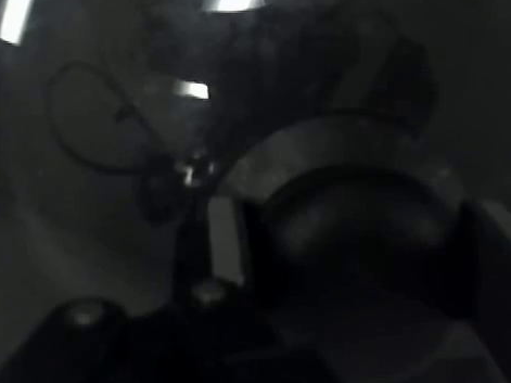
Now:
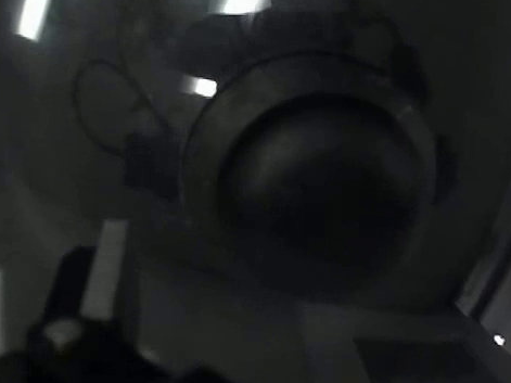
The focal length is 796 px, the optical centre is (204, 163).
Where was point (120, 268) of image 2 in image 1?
on the gripper
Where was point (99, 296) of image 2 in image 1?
on the gripper
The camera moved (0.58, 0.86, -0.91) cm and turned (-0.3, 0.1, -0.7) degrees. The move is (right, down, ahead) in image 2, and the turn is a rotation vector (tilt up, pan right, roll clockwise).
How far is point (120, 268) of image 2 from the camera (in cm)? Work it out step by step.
Match in image 1: it moves with the camera, so can't triangulate
Depth ~ 13.6 cm
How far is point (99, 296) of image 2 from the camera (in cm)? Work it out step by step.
Match in image 1: it moves with the camera, so can't triangulate
Depth ~ 12.8 cm
